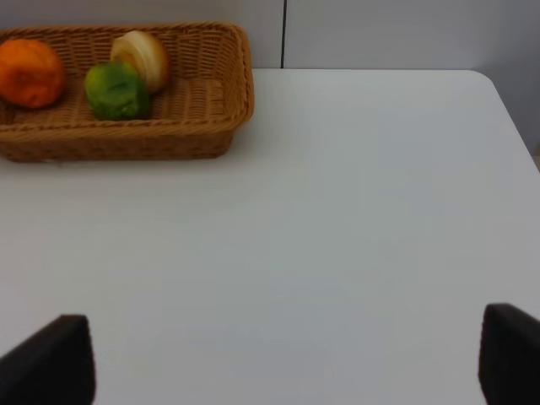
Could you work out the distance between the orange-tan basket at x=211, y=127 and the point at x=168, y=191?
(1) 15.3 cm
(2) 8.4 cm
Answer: 2
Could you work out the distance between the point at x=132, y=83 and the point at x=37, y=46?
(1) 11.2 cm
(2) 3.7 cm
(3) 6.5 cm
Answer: 1
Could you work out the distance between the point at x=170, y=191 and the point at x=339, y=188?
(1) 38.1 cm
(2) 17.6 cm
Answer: 2
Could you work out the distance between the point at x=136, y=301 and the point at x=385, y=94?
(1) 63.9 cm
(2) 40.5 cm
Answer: 2
